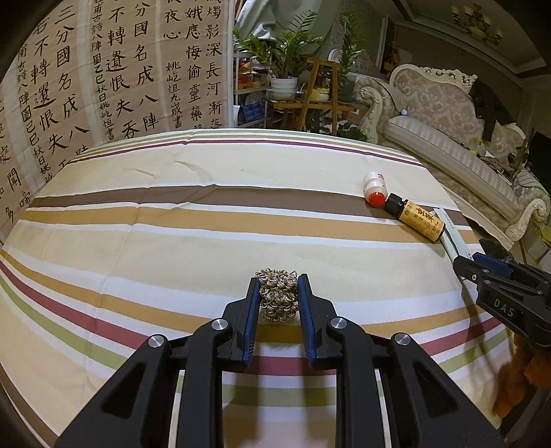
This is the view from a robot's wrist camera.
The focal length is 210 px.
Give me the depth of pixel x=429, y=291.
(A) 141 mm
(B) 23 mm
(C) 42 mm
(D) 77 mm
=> A
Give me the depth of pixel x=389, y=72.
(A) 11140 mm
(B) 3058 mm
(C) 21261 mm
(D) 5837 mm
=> B
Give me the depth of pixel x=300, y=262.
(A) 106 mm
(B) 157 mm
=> B
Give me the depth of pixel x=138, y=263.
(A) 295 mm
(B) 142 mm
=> B
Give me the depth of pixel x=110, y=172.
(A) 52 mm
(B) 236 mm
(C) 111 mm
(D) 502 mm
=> B
